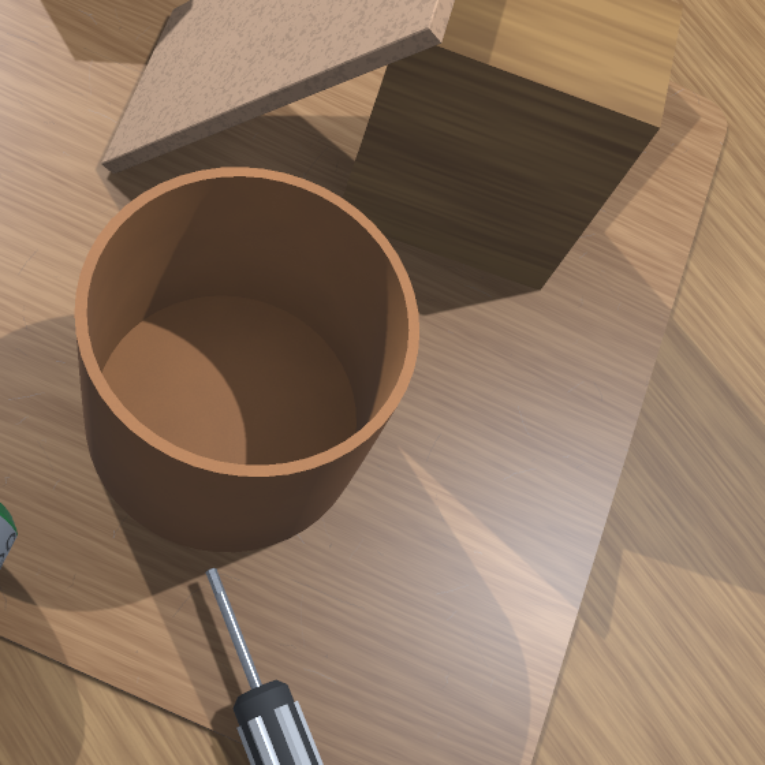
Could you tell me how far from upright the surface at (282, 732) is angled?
about 82°
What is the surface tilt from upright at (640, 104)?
about 90°
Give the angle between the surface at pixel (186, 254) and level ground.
about 90°
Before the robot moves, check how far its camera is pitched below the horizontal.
about 64°
